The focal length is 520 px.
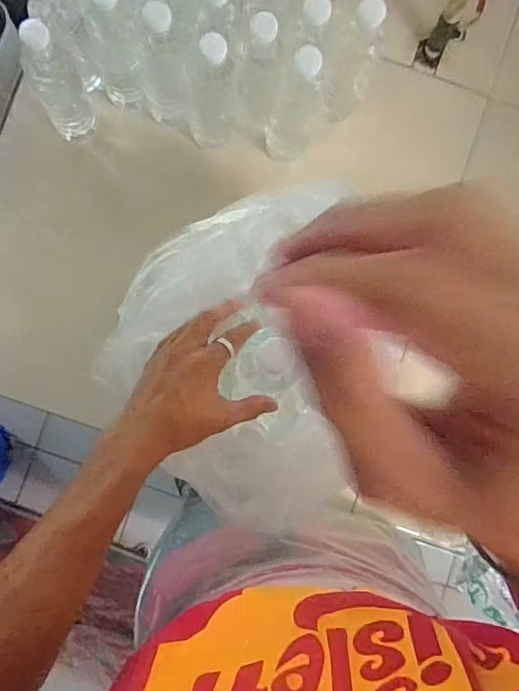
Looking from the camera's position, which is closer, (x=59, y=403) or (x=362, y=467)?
(x=362, y=467)

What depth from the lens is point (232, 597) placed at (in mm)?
345

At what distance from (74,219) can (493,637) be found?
65.6 cm

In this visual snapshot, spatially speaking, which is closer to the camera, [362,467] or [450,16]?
[362,467]

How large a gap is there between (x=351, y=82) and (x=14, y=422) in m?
1.228

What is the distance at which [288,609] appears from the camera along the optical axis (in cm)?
32.2

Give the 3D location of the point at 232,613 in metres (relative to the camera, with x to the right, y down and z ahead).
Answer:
(-0.018, 0.177, 0.331)

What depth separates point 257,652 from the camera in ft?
0.976

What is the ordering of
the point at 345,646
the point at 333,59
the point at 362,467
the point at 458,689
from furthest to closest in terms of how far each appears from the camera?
1. the point at 333,59
2. the point at 345,646
3. the point at 458,689
4. the point at 362,467

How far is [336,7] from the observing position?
1.952ft

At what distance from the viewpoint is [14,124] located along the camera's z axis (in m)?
0.653

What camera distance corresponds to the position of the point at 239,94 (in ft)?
2.066

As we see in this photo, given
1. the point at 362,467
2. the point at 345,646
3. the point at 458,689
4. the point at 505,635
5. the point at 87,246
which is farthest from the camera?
the point at 87,246

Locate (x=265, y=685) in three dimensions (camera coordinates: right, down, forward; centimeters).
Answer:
(0.3, 18.2, 26.6)

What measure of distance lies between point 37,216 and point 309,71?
1.268ft

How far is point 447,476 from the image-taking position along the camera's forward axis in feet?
0.483

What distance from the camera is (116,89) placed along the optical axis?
73.1 centimetres

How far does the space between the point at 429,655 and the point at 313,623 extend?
66 millimetres

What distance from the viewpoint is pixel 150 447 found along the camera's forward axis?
40.3cm

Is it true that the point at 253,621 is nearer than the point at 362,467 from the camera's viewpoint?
No

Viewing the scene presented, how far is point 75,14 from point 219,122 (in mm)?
193

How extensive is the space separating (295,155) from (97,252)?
302 millimetres

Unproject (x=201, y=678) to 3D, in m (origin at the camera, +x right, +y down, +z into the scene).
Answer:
(-0.033, 0.187, 0.279)
